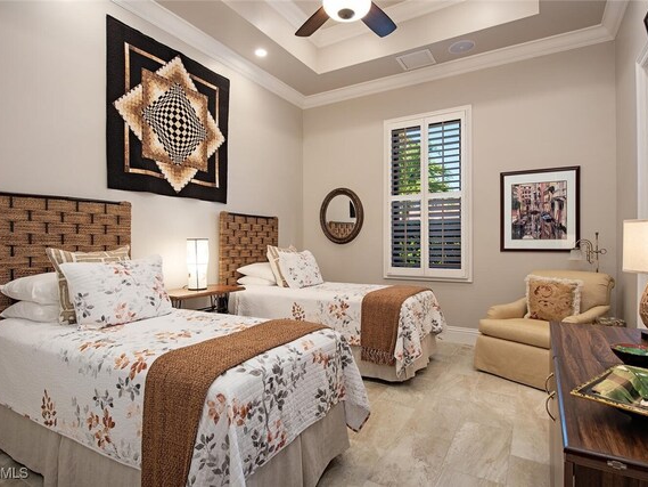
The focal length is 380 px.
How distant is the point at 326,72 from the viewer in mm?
4455

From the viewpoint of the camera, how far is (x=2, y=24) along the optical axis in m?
2.28

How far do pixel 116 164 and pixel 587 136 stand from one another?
4.27 meters

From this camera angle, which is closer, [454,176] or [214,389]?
[214,389]

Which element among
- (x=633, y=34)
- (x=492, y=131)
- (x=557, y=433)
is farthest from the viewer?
(x=492, y=131)

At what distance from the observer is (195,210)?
3665 millimetres

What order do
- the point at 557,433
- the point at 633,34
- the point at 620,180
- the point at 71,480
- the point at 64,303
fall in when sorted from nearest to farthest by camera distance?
the point at 557,433
the point at 71,480
the point at 64,303
the point at 633,34
the point at 620,180

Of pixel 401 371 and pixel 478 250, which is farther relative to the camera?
pixel 478 250

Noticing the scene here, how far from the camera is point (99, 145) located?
9.27 ft

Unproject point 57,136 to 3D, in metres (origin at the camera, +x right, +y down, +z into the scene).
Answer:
(-1.86, -0.75, 2.57)

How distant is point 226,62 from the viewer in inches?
156

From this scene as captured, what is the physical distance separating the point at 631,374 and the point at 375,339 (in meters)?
2.07

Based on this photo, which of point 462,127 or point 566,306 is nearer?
point 566,306

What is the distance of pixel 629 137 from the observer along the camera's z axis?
10.0 ft

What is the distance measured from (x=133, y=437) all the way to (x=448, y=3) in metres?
4.28

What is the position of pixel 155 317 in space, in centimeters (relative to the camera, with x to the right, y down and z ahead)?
(-104, 45, 228)

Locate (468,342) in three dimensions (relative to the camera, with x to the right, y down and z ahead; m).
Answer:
(1.62, 1.11, 4.26)

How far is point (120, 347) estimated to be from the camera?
1.63 metres

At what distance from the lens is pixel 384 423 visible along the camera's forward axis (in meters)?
2.44

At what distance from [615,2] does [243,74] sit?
348 cm

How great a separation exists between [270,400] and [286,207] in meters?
3.71

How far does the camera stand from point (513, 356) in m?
3.15

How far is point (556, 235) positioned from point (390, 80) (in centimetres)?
258
